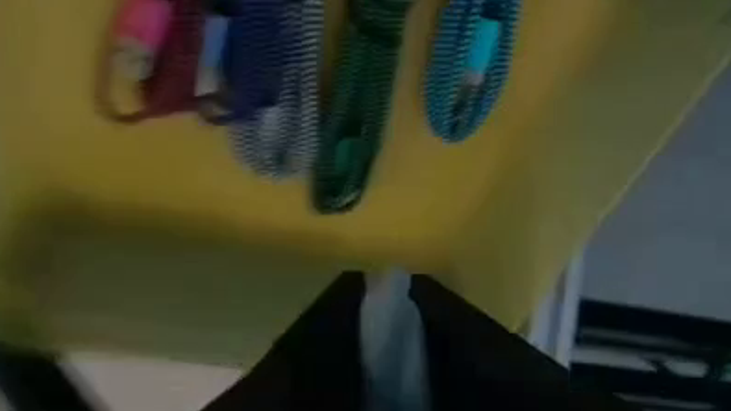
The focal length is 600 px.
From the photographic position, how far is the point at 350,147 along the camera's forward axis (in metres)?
0.225

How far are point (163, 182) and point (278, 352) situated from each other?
18.3 cm

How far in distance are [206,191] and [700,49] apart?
0.588ft

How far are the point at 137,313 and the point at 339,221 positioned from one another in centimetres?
9.2

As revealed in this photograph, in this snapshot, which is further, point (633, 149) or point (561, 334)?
point (561, 334)

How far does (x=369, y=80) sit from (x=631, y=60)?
8.2 cm

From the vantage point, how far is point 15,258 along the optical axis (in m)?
0.204

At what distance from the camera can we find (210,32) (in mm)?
180

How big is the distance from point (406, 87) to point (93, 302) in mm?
140

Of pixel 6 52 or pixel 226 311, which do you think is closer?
pixel 6 52

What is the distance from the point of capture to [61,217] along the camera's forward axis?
0.775ft

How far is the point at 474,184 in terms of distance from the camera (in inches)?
10.04

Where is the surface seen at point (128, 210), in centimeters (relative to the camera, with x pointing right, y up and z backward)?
(-9.9, -0.2, -24.6)

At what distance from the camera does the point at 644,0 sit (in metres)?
0.179

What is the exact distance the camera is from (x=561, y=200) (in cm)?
20.5

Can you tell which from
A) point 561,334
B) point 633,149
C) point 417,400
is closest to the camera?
point 417,400

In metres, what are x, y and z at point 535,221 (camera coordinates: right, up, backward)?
(0.061, -0.006, -0.218)

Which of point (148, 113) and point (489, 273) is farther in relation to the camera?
point (489, 273)

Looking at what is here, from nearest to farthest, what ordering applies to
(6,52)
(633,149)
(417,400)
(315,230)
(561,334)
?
1. (417,400)
2. (633,149)
3. (6,52)
4. (561,334)
5. (315,230)

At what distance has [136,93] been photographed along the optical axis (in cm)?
20.2

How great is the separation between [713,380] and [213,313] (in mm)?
305

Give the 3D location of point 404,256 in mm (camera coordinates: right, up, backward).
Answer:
(18, -24, -281)

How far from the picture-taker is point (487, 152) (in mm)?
245
